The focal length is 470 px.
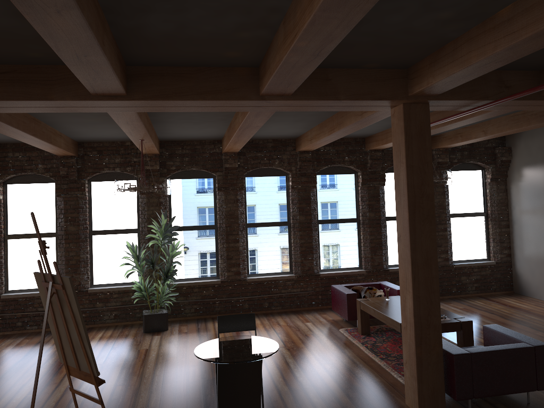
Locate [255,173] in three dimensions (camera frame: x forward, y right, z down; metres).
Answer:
(9.42, -0.34, -0.18)

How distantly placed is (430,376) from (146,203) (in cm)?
597

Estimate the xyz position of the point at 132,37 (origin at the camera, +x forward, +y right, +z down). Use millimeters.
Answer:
(3466, -1027, -1063)

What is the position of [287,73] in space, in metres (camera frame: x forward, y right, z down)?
(3.61, 0.12, -0.83)

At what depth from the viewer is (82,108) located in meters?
4.36

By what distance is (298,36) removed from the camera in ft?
9.24

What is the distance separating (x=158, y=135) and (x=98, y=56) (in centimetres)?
525

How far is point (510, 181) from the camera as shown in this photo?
10114 millimetres

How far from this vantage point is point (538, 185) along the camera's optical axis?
9296 mm

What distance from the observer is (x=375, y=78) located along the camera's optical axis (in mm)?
4546

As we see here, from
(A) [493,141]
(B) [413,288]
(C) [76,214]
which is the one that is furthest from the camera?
(A) [493,141]

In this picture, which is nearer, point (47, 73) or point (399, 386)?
point (47, 73)

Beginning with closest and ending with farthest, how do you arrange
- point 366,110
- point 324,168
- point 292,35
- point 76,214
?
point 292,35
point 366,110
point 76,214
point 324,168

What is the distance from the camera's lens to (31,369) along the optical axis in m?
6.41

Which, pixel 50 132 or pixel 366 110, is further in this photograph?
pixel 50 132

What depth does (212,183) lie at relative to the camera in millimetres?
9300

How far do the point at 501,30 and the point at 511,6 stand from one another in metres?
0.17

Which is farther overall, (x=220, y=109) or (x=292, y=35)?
(x=220, y=109)

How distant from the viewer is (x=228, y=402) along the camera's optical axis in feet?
12.8

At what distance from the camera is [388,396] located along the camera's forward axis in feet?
16.6

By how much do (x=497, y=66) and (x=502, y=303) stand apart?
6.94 metres

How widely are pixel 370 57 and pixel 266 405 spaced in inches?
145

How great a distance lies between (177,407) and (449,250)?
690 cm
